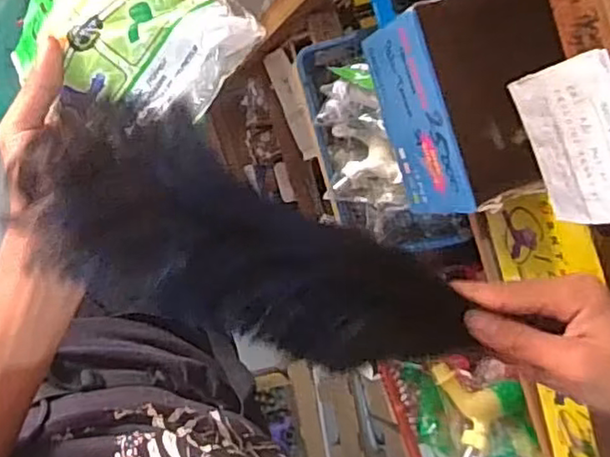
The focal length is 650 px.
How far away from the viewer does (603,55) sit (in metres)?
0.424

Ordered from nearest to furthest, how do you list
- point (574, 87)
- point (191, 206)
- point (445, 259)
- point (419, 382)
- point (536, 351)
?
point (191, 206) < point (536, 351) < point (574, 87) < point (419, 382) < point (445, 259)

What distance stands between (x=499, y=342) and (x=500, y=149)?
0.351 m

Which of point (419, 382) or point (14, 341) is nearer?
point (14, 341)

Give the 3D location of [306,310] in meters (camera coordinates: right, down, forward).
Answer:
(0.000, 0.049, 0.388)

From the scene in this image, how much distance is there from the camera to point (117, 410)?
16.86 inches

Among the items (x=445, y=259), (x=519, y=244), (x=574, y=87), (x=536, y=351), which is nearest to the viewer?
(x=536, y=351)

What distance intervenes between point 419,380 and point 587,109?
1.525 feet

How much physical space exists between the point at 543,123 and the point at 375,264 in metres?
0.192

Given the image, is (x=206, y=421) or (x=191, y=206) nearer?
(x=191, y=206)

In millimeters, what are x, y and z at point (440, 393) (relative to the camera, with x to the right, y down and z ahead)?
(158, 197, 808)

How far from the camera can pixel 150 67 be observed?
35.7 centimetres

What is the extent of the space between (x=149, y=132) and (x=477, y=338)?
0.232 metres

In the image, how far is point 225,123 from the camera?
1.424 m

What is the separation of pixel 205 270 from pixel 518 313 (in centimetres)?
18.8

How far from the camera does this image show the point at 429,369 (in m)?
0.819

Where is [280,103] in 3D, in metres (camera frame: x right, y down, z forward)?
(-0.047, -0.224, 1.160)

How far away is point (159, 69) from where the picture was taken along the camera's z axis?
1.175 ft

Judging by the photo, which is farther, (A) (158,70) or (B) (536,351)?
(B) (536,351)

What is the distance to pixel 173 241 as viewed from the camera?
0.352 meters

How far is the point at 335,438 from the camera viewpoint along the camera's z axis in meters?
1.463

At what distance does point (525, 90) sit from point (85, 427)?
0.387 metres

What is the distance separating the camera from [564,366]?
1.275 feet
